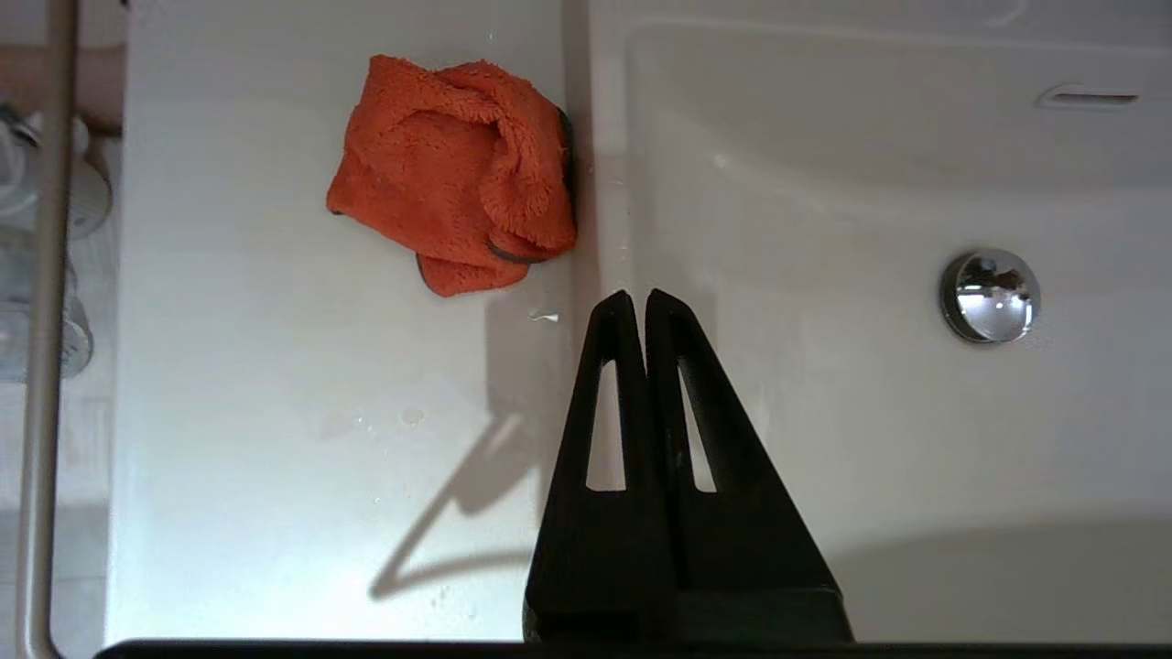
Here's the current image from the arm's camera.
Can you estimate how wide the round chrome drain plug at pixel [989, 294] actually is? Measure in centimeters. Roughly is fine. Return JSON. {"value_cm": 7}
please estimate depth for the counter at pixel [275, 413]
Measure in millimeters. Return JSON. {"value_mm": 286}
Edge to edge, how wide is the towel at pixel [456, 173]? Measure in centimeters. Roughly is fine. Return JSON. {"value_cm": 11}
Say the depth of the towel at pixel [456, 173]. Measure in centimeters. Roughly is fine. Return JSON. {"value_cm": 28}
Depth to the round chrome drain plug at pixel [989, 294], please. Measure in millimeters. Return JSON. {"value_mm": 404}
